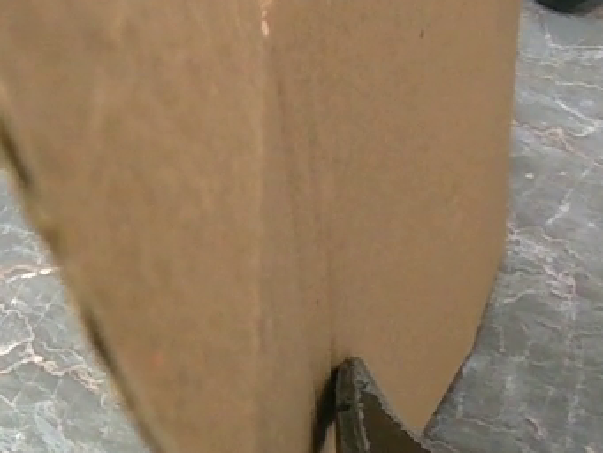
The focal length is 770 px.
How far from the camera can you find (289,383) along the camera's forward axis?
95 millimetres

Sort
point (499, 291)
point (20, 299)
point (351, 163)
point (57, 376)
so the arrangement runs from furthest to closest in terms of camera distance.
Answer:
point (20, 299) > point (57, 376) > point (499, 291) > point (351, 163)

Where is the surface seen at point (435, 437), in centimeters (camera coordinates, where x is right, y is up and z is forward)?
(4.4, -6.9, 24.2)

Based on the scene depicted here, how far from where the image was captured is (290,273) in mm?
100

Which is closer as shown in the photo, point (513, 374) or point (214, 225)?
point (214, 225)

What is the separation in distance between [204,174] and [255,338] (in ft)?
0.06

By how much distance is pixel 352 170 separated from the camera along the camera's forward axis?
13.2 cm

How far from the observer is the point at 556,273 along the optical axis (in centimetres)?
26.5

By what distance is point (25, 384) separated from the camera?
291 millimetres

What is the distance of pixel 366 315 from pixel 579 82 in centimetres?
20.0

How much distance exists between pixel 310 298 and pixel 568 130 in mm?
218

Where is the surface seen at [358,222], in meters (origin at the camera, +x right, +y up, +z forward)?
(0.010, 0.001, 0.139)

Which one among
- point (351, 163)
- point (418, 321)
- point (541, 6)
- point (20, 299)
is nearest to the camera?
point (351, 163)

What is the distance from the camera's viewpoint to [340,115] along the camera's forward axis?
124mm

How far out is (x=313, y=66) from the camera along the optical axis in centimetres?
11.1

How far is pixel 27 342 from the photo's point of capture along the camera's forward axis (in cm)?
30.2

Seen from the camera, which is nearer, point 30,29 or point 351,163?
point 30,29

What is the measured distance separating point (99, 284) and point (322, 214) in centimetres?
7.2

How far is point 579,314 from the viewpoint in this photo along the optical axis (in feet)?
0.83

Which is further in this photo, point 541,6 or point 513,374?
point 541,6

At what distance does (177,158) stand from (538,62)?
28.7 cm

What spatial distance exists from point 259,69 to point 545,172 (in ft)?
0.73

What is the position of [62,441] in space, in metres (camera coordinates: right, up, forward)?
(-0.086, -0.078, 0.273)
